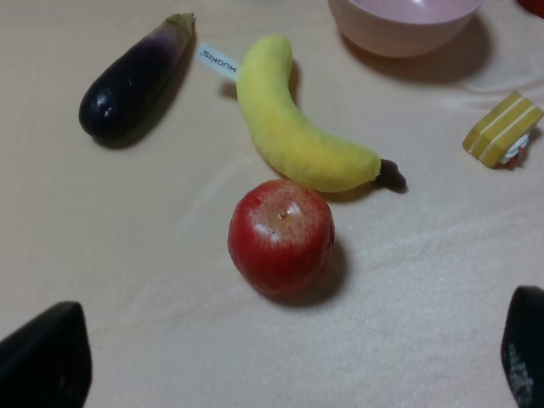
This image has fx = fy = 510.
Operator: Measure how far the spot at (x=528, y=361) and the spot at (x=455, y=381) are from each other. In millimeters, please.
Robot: 264
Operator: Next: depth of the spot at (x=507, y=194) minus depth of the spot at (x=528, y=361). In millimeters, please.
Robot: 323
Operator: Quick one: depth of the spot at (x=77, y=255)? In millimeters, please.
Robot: 383
